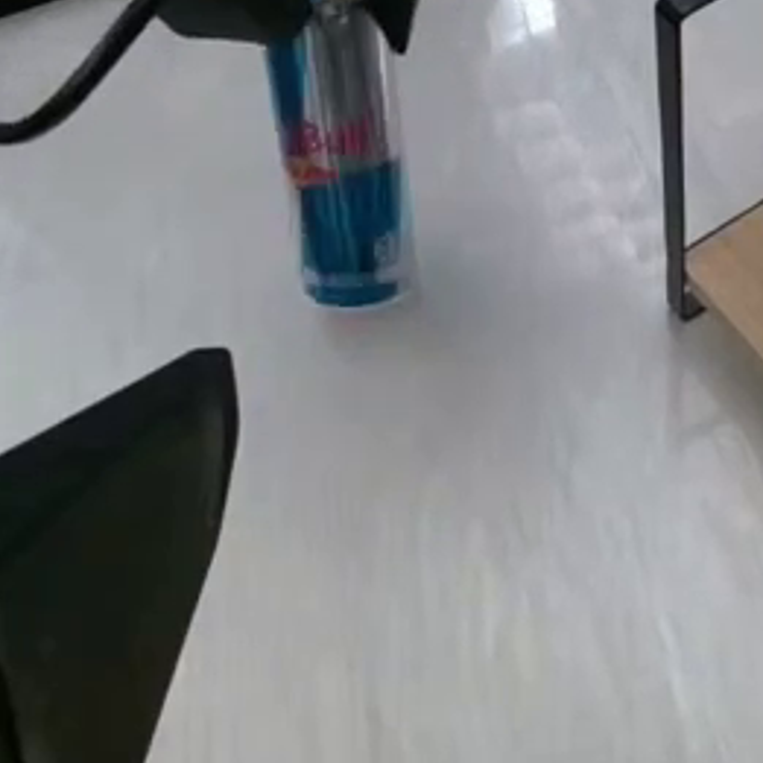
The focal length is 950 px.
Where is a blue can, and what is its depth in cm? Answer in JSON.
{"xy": [328, 68], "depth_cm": 35.5}
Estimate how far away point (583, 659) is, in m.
0.345
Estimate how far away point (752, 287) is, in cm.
36.1
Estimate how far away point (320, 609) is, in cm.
37.4
